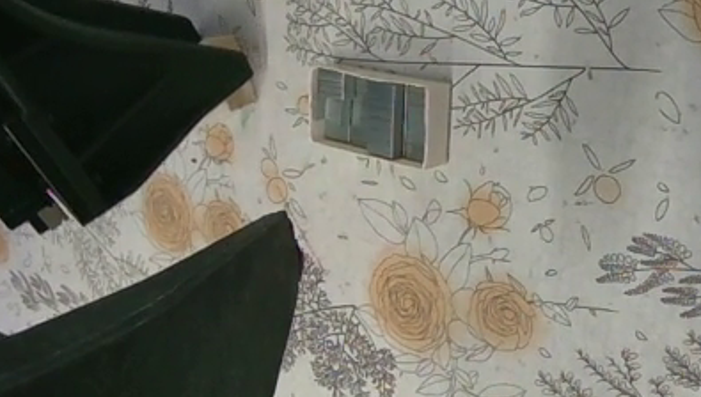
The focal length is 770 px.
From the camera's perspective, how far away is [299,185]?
330mm

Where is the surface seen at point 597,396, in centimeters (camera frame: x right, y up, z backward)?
(8.3, -6.7, -25.4)

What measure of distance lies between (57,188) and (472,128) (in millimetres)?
136

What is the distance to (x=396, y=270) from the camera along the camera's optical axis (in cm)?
30.3

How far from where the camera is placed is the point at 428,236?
28.8 cm

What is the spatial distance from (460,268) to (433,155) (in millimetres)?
45

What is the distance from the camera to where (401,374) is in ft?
1.03

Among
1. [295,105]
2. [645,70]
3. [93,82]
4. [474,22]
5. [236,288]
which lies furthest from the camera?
[295,105]

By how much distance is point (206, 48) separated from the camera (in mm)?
301

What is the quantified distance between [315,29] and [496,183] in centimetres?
9.8

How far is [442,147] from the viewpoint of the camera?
27.0cm

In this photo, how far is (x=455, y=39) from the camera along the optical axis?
26.1 centimetres

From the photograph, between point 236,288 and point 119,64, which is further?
point 119,64

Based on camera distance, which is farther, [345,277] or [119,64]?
[345,277]

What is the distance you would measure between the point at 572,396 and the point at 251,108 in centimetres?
17.6

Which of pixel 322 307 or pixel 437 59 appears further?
pixel 322 307

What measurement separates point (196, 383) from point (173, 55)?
20.2 cm

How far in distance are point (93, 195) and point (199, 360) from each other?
0.18 m

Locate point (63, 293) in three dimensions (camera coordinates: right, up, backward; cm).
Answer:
(-15.7, -5.2, -47.8)

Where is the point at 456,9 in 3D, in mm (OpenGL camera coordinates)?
(36, 65, -258)

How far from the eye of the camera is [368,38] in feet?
0.94

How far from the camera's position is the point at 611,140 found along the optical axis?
23.0cm

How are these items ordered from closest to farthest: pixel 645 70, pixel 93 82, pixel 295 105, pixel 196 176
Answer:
pixel 645 70 → pixel 93 82 → pixel 295 105 → pixel 196 176
